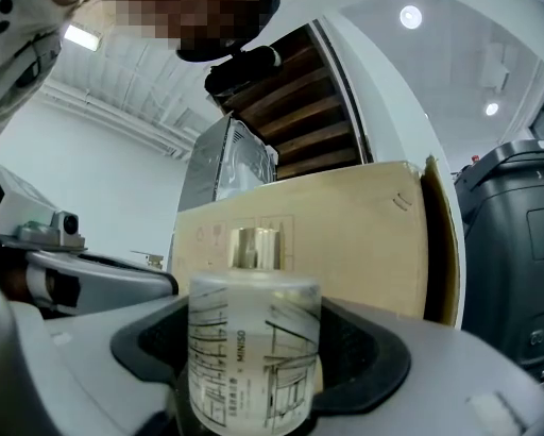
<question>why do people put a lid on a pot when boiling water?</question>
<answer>The lid traps heat so the water boils faster.</answer>
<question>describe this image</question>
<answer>A wrist-camera view of a bottle between black gripper fingers in a white room, with a cardboard box behind it, a dark bin-like object on the right and a person partly visible at the top.</answer>
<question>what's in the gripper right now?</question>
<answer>A white MINISO bottle with a shiny metallic cap is between the black gripper fingers.</answer>
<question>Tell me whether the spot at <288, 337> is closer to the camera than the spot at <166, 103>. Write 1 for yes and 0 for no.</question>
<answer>1</answer>
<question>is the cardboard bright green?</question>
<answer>No, it's tan.</answer>
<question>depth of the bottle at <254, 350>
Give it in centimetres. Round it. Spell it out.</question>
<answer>six centimetres</answer>
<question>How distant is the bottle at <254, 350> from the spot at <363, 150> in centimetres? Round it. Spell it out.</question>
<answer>two hundred three centimetres</answer>
